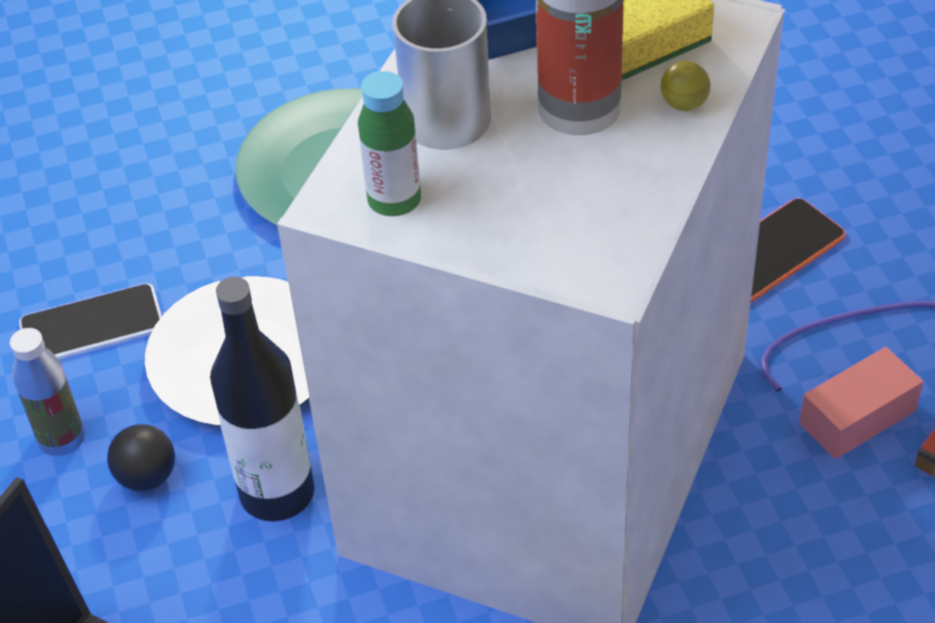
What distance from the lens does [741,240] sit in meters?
1.61

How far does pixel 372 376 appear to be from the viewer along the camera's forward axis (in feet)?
4.75

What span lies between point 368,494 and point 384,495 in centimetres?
1.7

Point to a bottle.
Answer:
[46,395]

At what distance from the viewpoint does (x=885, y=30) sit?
2164 mm

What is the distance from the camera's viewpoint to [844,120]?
206.2cm

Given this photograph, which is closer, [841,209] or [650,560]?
[650,560]

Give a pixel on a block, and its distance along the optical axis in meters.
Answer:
(860, 402), 1.730 meters

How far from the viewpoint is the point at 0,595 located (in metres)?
1.52

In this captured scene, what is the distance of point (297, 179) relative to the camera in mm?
2033

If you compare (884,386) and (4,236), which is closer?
(884,386)

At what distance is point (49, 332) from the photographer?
189.0cm

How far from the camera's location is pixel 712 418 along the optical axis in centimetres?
174.1

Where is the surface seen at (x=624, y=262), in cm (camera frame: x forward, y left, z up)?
(130.6, -11.7, 3.7)

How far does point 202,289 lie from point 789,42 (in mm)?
790

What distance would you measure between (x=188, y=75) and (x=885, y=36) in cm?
85.9

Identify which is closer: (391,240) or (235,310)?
(391,240)

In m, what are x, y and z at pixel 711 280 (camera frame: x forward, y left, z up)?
(1.513, -0.210, 0.026)

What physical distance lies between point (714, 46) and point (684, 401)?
0.31 metres
